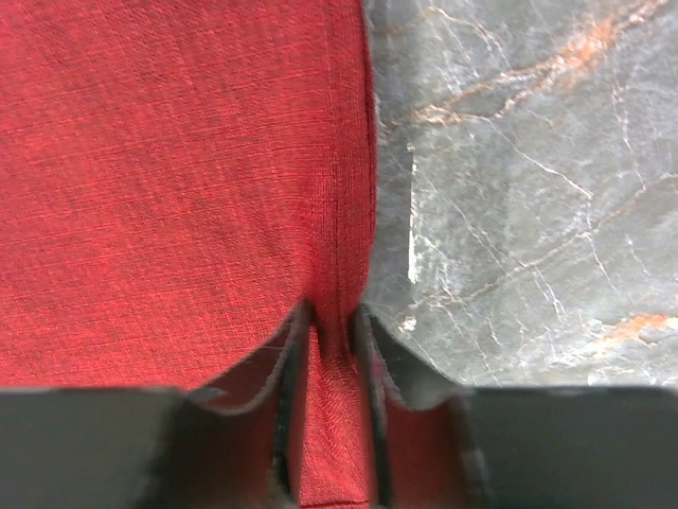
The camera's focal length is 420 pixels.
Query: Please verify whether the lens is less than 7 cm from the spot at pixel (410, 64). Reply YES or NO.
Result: NO.
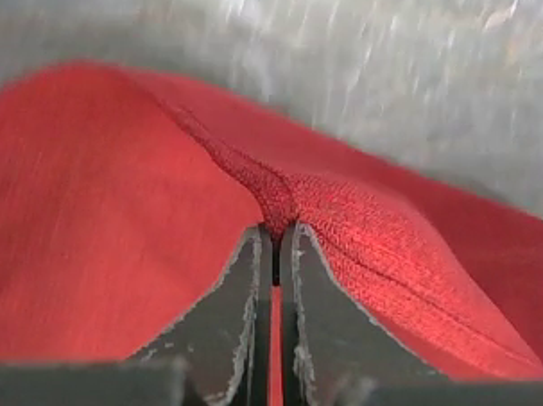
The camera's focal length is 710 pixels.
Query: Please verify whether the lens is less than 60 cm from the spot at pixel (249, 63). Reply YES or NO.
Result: YES.
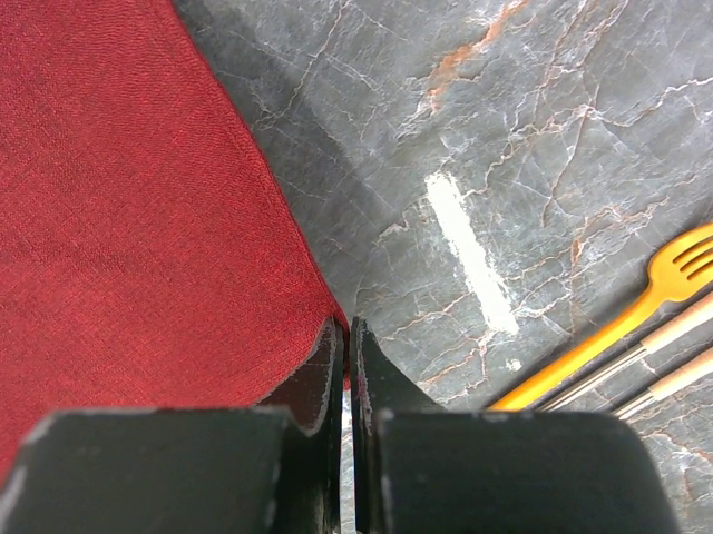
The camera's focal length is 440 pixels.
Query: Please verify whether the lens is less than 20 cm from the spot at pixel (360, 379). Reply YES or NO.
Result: YES.
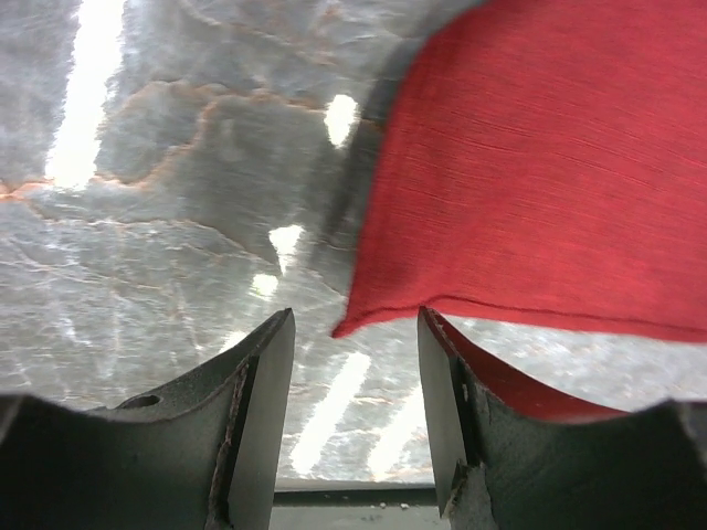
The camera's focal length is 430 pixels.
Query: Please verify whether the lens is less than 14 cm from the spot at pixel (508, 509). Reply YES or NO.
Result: YES.
